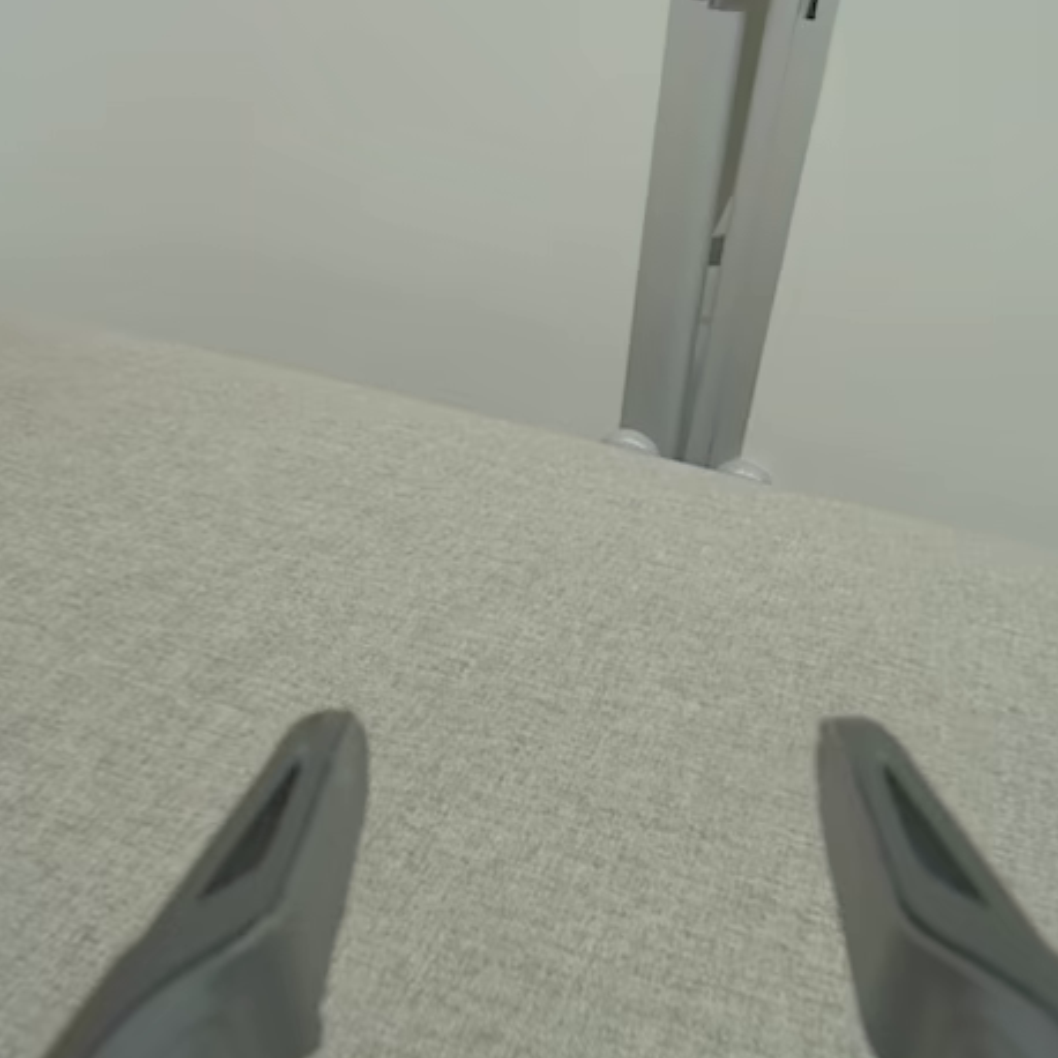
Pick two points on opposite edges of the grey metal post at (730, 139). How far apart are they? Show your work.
True size ≈ 7.7 cm
Edge pixels: (655, 130), (806, 149)
Apparent size = √((806 − 655)² + (149 − 130)²) = 152 px
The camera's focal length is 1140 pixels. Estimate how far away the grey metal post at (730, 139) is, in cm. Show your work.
Distance from the camera = focal length × true size ÷ apparent size = 1140 × 7.7 ÷ 152 = 57.8 cm
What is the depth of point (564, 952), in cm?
18.7
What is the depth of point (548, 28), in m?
0.57
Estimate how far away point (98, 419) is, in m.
0.34
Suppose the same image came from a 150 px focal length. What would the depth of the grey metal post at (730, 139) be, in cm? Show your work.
Distance from the camera = focal length × true size ÷ apparent size = 150 × 7.7 ÷ 152 = 7.6 cm
